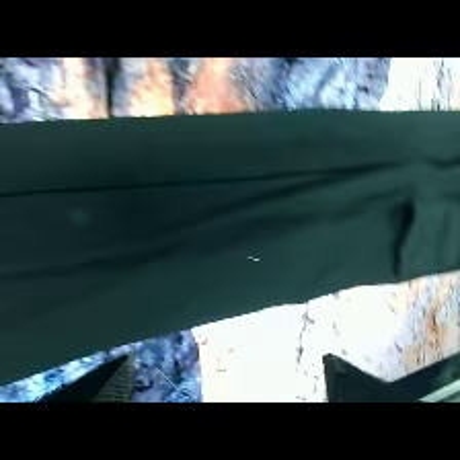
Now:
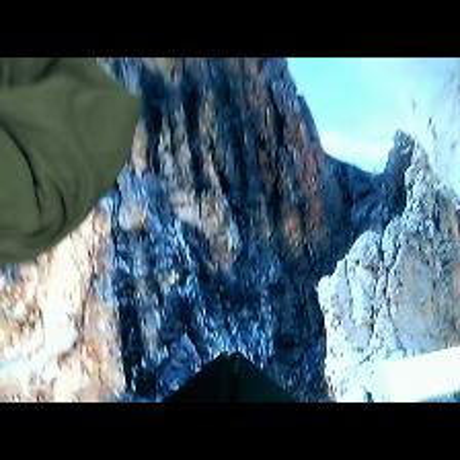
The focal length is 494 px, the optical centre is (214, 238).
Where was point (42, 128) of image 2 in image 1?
out of view
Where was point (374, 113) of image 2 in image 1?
out of view
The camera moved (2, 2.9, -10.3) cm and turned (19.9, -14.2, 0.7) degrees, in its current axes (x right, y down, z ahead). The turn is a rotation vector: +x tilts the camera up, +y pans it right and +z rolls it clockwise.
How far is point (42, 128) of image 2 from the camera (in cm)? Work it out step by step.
In image 1: out of view, so can't triangulate
Estimated depth ≈ 40.0 cm
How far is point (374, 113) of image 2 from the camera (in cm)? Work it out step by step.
In image 1: out of view, so can't triangulate
Estimated depth ≈ 52.0 cm
